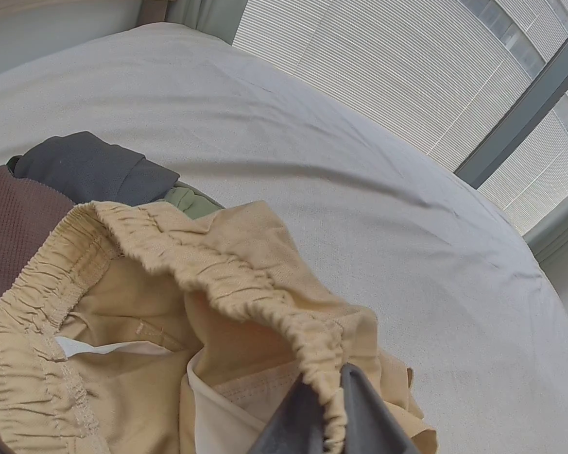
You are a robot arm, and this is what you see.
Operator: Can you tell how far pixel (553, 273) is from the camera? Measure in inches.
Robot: approx. 47.2 in
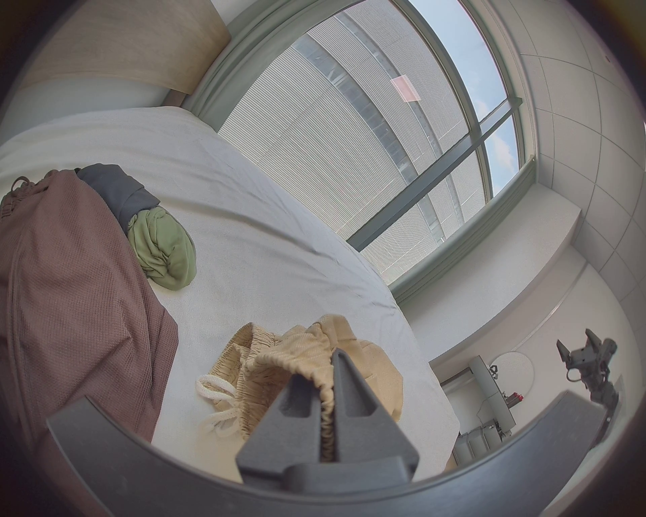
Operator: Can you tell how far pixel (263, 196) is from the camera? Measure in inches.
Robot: approx. 26.5 in
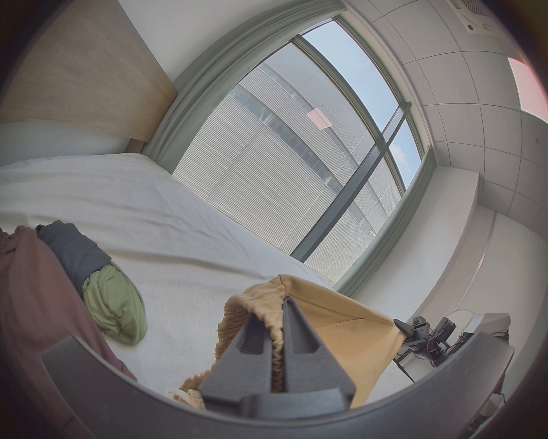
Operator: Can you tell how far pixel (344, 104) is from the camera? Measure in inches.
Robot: approx. 46.5 in
